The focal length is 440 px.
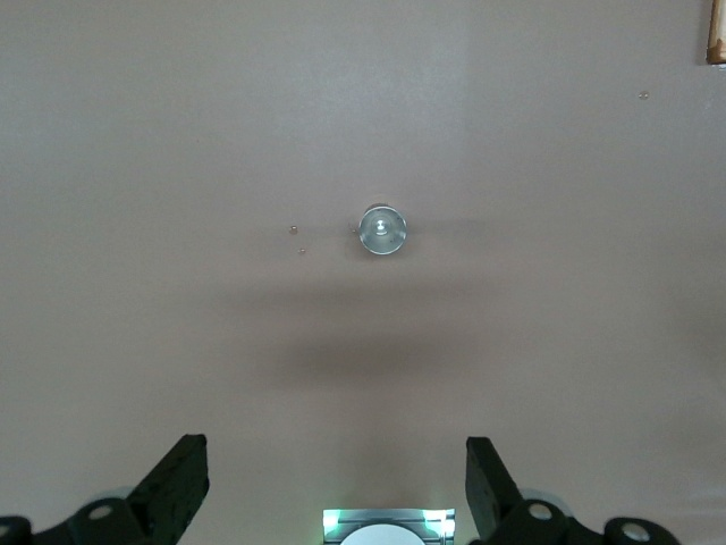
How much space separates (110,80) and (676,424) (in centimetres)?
87.4

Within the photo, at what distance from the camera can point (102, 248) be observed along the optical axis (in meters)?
0.564

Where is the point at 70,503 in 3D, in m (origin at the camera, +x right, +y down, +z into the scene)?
(-0.448, 0.342, 0.660)

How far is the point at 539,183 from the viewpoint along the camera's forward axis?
0.542 meters

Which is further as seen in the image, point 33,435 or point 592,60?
point 33,435

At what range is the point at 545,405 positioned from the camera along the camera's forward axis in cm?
61.6

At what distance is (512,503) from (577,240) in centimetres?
51.4

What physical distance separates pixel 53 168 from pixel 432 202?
47.2 cm

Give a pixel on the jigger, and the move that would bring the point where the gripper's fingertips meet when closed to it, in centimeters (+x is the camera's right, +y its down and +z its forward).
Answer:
(382,231), offset (2.7, -10.9, 28.3)

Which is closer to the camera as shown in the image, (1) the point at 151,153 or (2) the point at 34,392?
(1) the point at 151,153

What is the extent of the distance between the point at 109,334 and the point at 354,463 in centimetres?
38.7

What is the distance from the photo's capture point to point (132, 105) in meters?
0.521

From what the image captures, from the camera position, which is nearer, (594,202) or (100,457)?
(594,202)

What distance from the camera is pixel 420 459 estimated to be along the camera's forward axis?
63.8 cm

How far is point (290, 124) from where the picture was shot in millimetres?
526

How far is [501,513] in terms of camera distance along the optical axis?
11.3cm

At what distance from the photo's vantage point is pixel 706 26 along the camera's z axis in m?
0.498

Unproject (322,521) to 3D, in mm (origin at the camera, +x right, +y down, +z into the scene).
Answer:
(-67, 372, 665)
